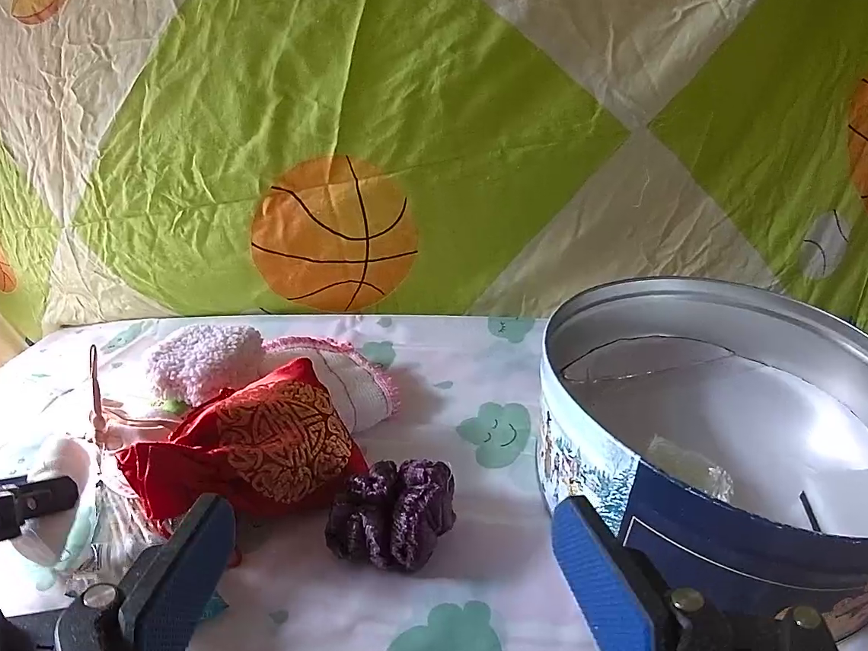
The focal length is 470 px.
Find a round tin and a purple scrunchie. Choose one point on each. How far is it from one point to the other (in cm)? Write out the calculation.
Round tin: pixel (760, 383), depth ≈ 27.1 cm
Purple scrunchie: pixel (387, 517), depth ≈ 19.3 cm
Offset across the image ≈ 28.4 cm
Depth offset = 27.1 − 19.3 = 7.8 cm
Total distance = √(offset across the image² + depth offset²) = √(28.4² + 7.8²) = 29.5 cm
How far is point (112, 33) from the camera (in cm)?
29.3
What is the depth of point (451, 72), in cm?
28.2
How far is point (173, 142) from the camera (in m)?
0.346
